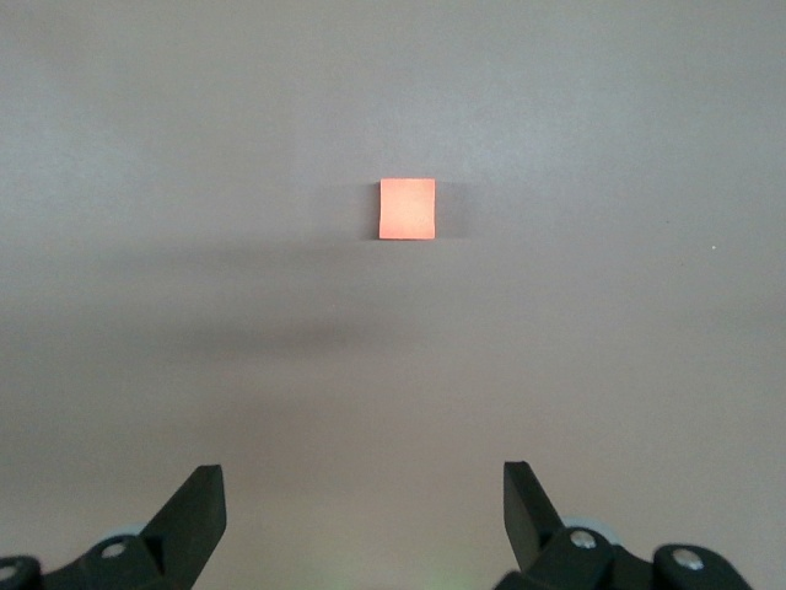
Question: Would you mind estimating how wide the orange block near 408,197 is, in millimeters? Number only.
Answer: 57

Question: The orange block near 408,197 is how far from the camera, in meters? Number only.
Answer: 0.516

